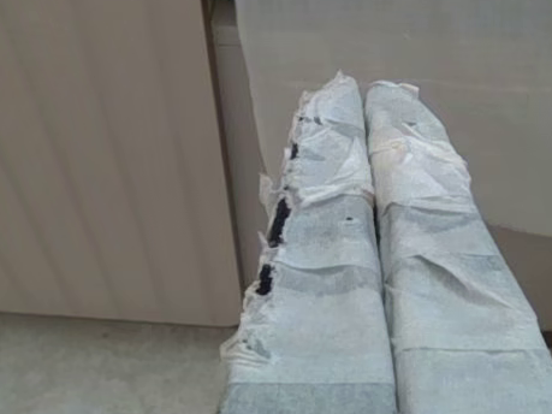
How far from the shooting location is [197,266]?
677mm

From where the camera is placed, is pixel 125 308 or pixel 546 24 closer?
pixel 546 24

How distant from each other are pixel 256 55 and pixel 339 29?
0.184 feet

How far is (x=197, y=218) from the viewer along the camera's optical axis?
61.7cm

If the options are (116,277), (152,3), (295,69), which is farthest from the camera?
(116,277)

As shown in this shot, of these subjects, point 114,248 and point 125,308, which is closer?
point 114,248

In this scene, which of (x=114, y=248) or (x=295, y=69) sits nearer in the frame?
(x=295, y=69)

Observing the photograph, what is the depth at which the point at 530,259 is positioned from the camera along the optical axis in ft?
2.146

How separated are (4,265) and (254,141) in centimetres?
28.6

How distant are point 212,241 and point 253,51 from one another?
0.205m

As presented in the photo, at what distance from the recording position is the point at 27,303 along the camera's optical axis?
76.2 centimetres

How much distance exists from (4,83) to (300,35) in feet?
0.639

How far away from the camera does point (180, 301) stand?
733 mm

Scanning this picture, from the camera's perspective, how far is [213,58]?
48.7cm

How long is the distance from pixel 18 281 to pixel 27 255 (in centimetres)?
5.0

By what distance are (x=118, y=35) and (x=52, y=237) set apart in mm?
249

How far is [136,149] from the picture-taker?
554 millimetres

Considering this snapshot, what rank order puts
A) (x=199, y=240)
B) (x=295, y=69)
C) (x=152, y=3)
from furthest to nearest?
1. (x=199, y=240)
2. (x=295, y=69)
3. (x=152, y=3)

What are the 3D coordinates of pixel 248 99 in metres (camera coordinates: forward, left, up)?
(0.521, 0.018, 0.072)

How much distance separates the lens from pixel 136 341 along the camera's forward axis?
809 mm

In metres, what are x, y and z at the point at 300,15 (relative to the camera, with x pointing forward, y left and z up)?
(0.462, -0.015, 0.114)

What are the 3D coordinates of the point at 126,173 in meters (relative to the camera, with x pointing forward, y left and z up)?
(0.576, 0.108, 0.024)

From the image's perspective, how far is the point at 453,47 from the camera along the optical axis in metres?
0.461
